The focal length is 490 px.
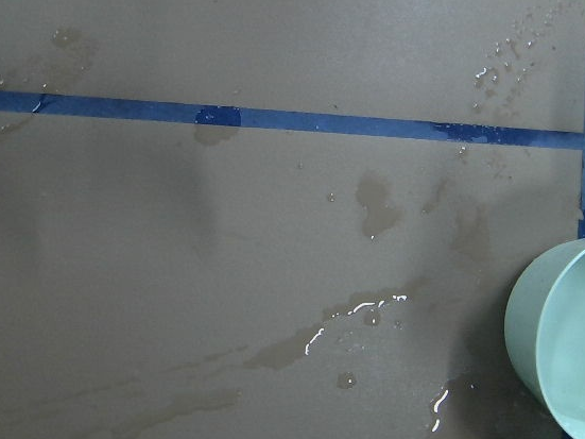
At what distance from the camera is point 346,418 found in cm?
27.8

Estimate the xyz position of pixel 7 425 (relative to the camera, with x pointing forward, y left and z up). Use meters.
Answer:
(0.243, 0.142, -0.103)

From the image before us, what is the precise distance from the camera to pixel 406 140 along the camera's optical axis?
0.28 meters

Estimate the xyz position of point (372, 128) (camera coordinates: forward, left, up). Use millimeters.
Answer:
(272, -44, 50)

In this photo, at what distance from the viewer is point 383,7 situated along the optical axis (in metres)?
0.27

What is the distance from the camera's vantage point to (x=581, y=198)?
0.30m

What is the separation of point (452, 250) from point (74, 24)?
0.767 feet

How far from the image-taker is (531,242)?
0.29 m

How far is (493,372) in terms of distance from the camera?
294 millimetres

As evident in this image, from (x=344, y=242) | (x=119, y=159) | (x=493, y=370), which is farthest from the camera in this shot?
(x=493, y=370)

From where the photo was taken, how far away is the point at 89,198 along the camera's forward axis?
0.25 meters

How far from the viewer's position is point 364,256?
0.28 metres

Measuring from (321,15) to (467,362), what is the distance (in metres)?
0.21

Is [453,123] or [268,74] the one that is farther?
[453,123]

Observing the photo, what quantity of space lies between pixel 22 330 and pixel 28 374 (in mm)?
23

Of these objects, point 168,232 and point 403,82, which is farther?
point 403,82

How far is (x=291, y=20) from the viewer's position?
261 mm

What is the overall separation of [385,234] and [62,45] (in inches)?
7.65

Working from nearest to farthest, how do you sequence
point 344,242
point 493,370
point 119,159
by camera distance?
point 119,159 → point 344,242 → point 493,370

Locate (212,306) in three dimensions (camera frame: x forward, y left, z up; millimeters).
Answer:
(260, 42, -46)

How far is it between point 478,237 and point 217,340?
158 millimetres

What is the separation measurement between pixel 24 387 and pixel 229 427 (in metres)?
0.11

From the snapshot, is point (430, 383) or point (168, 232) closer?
point (168, 232)
